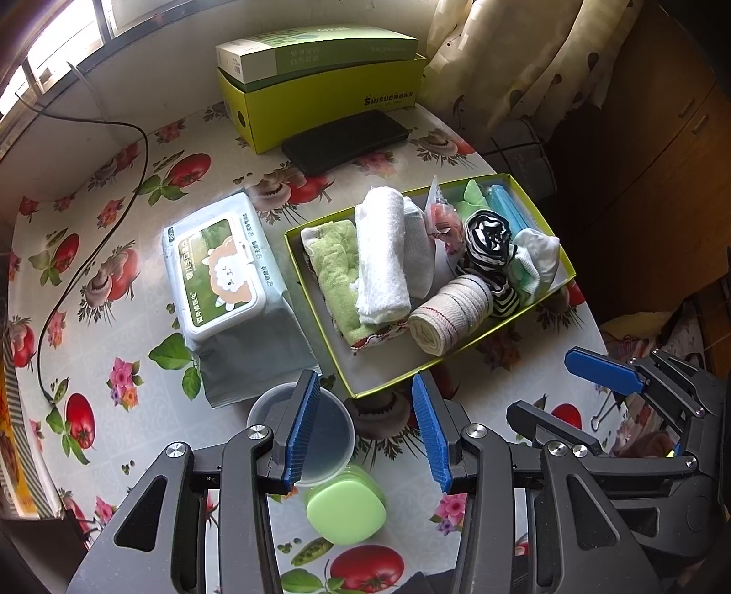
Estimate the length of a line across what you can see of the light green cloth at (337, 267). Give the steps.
Actual size: about 10.1 cm
Opposite edges: (325, 223), (358, 341)
Apparent size = sqrt((358 - 325)^2 + (341 - 223)^2) = 123 px
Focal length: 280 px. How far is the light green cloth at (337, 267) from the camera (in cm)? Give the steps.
Distance from the camera = focal length * actual size / apparent size = 280 * 10.1 / 123 = 23.0 cm
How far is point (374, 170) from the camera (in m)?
0.315
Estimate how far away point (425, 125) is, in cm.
36.2
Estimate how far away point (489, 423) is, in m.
0.232
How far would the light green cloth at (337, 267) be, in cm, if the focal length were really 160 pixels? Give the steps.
Distance from the camera = focal length * actual size / apparent size = 160 * 10.1 / 123 = 13.1 cm
